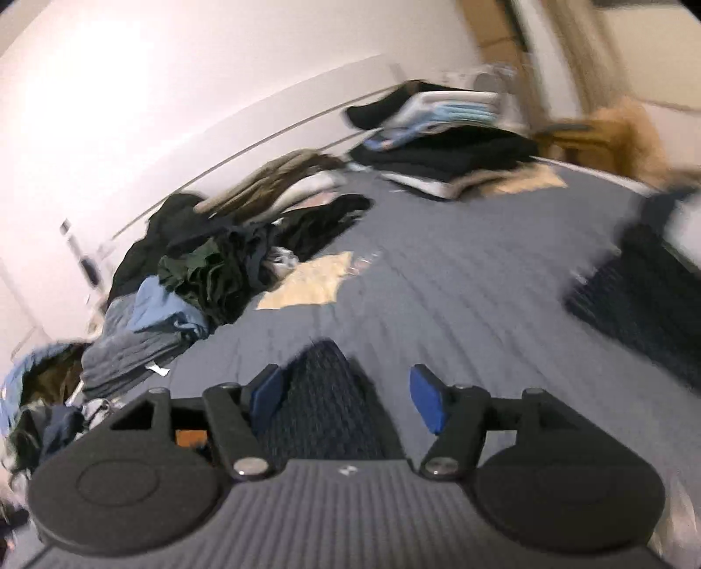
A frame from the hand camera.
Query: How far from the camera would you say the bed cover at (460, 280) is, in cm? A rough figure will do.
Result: From the lens, the bed cover at (460, 280) is about 44 cm away.
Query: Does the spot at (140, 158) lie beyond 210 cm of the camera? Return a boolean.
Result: False
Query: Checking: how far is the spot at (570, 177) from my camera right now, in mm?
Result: The depth of the spot at (570, 177) is 546 mm.
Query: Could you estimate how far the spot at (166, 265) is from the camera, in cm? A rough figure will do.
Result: Measured from the camera, the spot at (166, 265) is 67 cm away.
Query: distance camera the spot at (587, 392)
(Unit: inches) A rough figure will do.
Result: The spot at (587, 392) is at a depth of 9 in.
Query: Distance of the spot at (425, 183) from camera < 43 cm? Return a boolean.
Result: False
